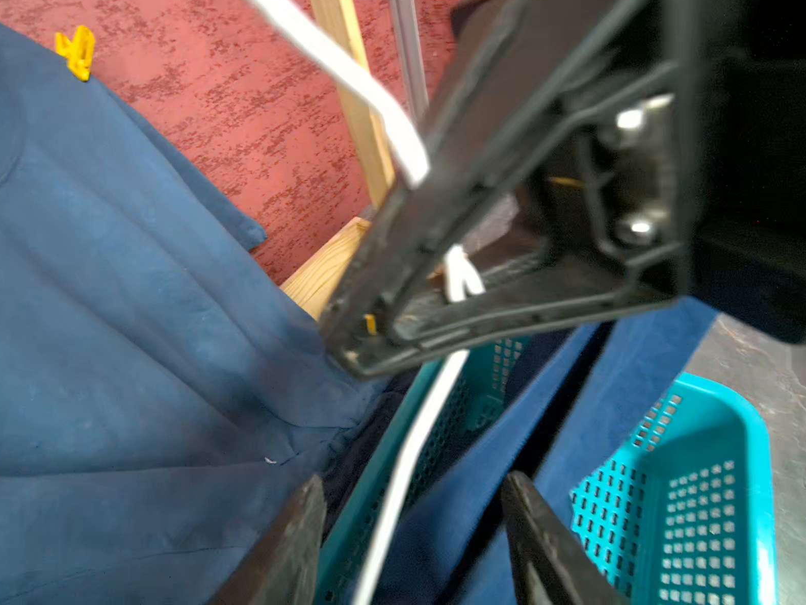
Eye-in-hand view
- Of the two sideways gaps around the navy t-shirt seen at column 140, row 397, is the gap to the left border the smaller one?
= yes
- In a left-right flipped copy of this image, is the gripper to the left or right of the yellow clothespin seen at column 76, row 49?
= left
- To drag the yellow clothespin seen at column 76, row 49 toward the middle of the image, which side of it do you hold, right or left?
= right
